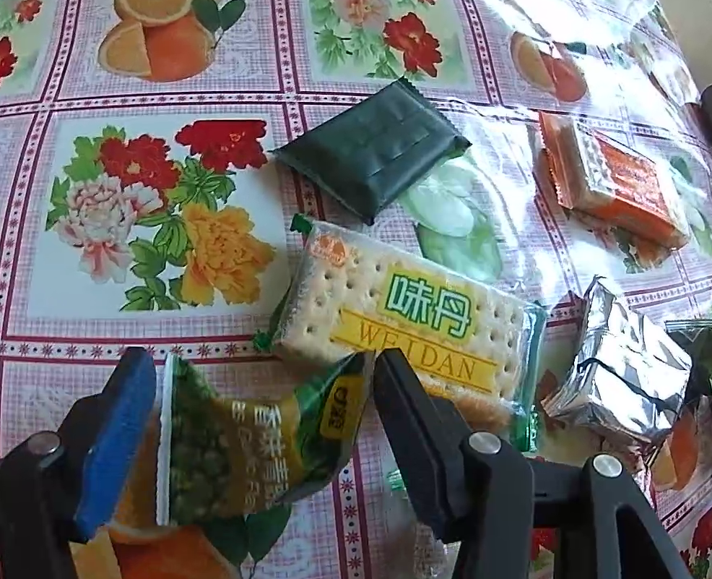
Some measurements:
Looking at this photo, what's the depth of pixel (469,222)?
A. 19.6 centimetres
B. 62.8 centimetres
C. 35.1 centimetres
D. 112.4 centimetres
A
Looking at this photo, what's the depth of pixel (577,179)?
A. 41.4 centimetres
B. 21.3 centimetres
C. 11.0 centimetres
B
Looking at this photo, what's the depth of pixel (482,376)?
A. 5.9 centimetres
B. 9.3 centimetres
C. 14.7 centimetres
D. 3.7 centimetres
C
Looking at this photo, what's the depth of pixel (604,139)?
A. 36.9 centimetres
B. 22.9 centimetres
B
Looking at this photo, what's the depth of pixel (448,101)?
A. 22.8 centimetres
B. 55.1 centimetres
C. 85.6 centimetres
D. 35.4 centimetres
A
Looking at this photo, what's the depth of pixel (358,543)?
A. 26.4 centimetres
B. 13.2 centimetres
B
